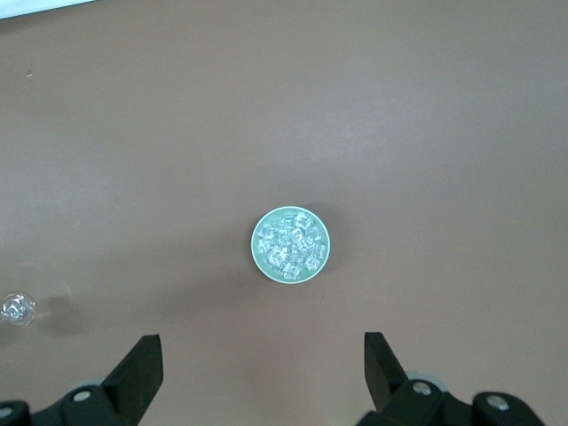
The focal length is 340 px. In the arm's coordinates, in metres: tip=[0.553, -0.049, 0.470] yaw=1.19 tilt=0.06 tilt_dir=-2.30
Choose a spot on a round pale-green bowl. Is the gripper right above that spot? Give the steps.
Round pale-green bowl: at (258, 252)
Where the gripper would land: (292, 225)
Offset right in the picture ≈ -0.060 m
Offset up in the picture ≈ -0.048 m
Picture right, in the arm's axes = (cos(yaw), sin(yaw)) = (cos(1.19), sin(1.19)) = (0.372, 0.928)
Picture up, in the arm's axes = (-sin(yaw), cos(yaw)) = (-0.928, 0.372)
Move = offset right × picture right + offset up × picture up = -0.060 × (0.372, 0.928) + (-0.048) × (-0.928, 0.372) = (0.022, -0.074) m
New position = tip + move = (0.553, -0.049) + (0.022, -0.074) = (0.575, -0.123) m
Length of the move = √(0.022² + (-0.074)²) = 0.077 m
Lined up (within 0.02 m)? 0.077 ≥ 0.02, so no
